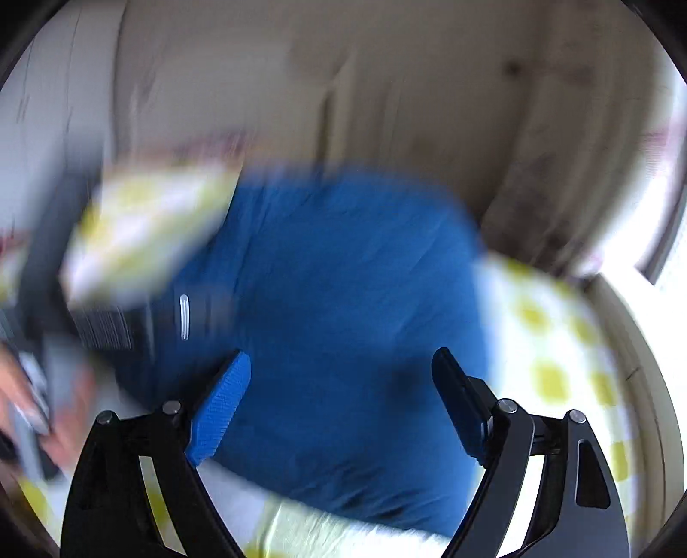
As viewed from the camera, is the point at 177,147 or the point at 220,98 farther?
the point at 177,147

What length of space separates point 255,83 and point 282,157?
1.374 ft

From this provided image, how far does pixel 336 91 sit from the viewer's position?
0.863m

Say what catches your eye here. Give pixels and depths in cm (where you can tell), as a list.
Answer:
- wall [344, 86]: 84.4 cm
- jacket [335, 301]

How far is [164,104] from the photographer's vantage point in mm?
1019

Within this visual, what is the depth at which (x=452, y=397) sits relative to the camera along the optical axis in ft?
0.308

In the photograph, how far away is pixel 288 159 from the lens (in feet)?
3.492

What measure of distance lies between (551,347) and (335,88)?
43.14 inches

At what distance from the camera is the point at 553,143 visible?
524 mm

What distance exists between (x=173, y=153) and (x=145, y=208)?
1246 mm

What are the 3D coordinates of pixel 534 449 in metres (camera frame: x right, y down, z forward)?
(0.060, 0.053, 0.056)

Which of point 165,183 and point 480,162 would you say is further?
point 480,162

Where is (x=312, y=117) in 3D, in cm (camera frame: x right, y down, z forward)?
(-14.5, -71.4, 97.7)

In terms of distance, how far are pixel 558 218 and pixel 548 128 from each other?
314 mm

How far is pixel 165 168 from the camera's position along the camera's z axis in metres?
0.462

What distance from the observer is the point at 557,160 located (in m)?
0.532

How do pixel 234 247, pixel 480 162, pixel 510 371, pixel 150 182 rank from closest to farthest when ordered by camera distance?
pixel 234 247 < pixel 510 371 < pixel 150 182 < pixel 480 162

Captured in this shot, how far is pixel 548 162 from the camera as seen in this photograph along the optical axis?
0.561 meters
